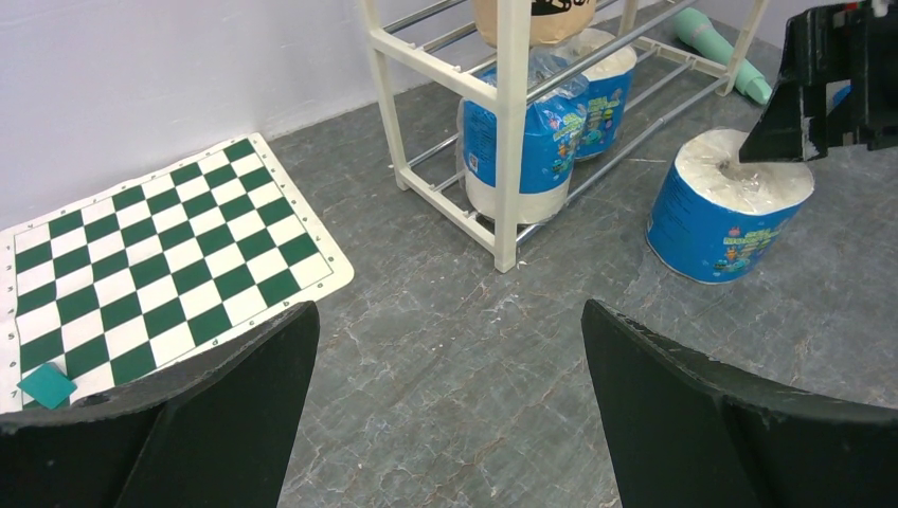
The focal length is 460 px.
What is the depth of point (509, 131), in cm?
34.1
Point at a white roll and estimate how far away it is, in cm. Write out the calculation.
Position in the image: (756, 189)
Endpoints: (685, 145), (796, 203)
Span in the image = sqrt((796 - 685)**2 + (203 - 145)**2) = 125 px
Real span ~ 10.2 cm
Distance = focal length * real span / span in the image = 460 * 10.2 / 125 = 37.5 cm
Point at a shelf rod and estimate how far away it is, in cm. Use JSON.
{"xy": [712, 87], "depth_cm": 63.2}
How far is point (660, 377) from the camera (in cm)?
9.4
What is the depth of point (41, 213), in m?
0.59
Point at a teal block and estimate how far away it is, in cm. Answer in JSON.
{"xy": [45, 385], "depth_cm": 40.5}
